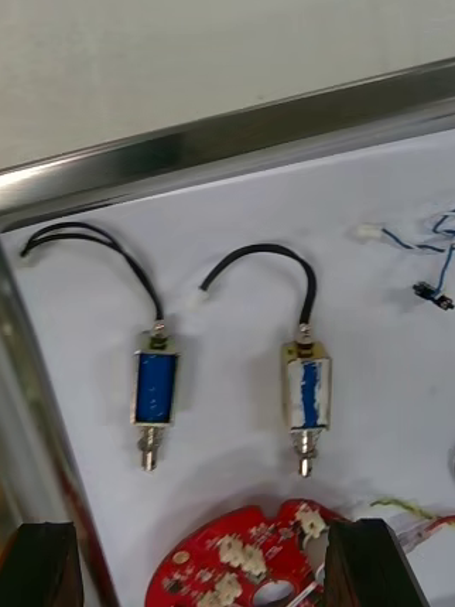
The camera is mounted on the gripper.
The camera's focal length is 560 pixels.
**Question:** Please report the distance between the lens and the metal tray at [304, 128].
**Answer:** about 15.7 centimeters

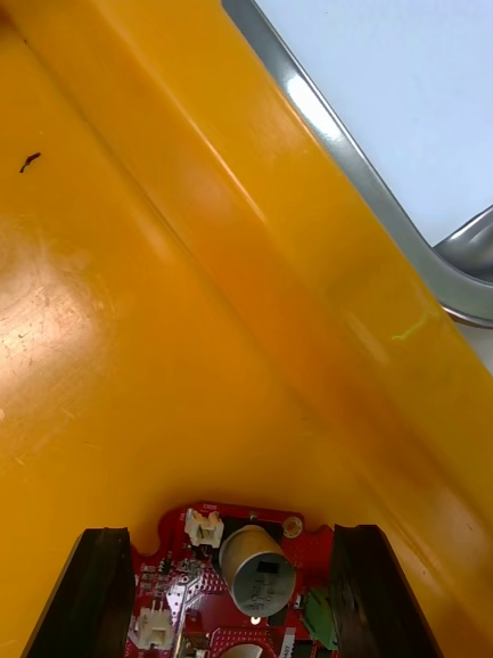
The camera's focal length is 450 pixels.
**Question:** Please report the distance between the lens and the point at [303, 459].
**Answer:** about 13.2 centimeters

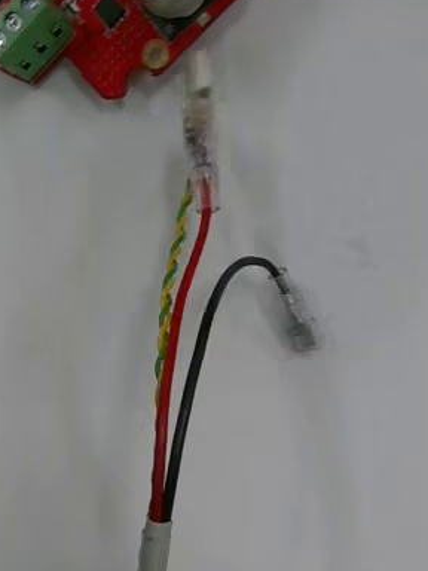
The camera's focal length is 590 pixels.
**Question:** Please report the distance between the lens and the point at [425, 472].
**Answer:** about 15.5 centimeters

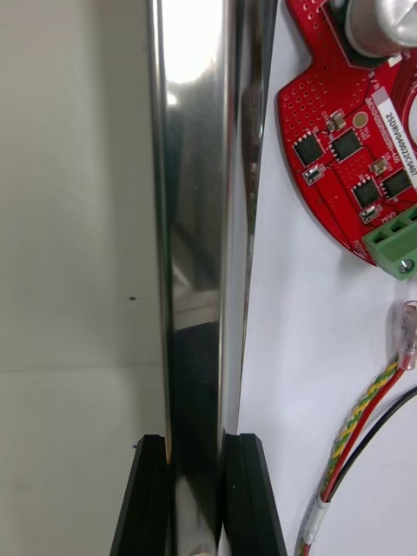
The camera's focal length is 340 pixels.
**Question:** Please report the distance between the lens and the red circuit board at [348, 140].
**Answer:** about 9.4 centimeters

